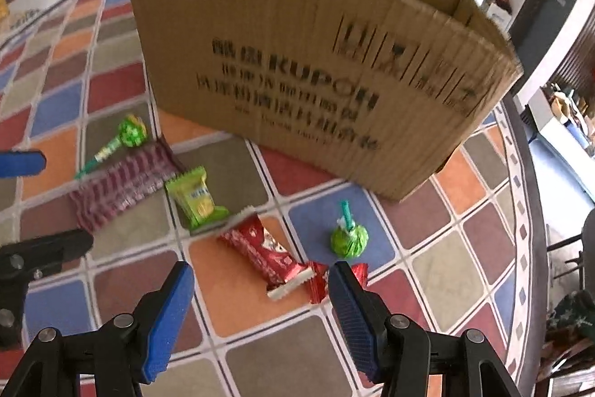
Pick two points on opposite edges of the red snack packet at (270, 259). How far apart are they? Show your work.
Physical span ≈ 6.0 cm
Edges: (234, 217), (294, 287)
Span in pixels = √((294 - 234)² + (287 - 217)²) = 92 px
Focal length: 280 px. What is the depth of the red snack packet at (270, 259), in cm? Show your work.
Distance from the camera = focal length × physical span / span in pixels = 280 × 6.0 / 92 = 18.3 cm
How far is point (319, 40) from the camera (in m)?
0.122
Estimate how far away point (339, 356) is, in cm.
15.4
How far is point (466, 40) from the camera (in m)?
0.084
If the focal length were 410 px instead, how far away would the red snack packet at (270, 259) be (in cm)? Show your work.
Distance from the camera = focal length × physical span / span in pixels = 410 × 6.0 / 92 = 26.7 cm
